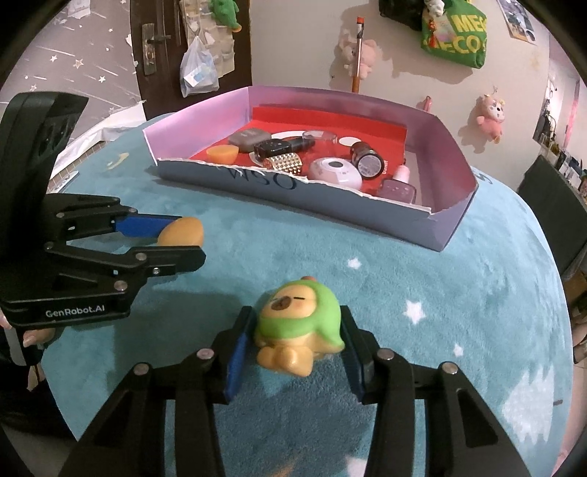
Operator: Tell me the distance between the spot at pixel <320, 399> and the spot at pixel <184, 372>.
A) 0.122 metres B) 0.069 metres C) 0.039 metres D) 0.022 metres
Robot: B)
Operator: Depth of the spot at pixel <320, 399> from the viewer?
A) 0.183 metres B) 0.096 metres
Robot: B)
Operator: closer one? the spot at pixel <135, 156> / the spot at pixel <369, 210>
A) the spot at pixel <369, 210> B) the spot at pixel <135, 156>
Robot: A)
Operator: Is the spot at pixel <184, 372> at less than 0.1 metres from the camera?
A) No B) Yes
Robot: B)
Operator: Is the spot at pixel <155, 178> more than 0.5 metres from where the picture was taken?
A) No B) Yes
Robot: A)
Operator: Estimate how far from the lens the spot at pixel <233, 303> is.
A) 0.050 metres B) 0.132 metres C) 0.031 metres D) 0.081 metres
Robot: B)
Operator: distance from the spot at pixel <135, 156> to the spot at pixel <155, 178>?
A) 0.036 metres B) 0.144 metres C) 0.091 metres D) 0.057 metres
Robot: B)
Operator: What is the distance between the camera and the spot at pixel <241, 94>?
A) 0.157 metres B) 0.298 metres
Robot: B)
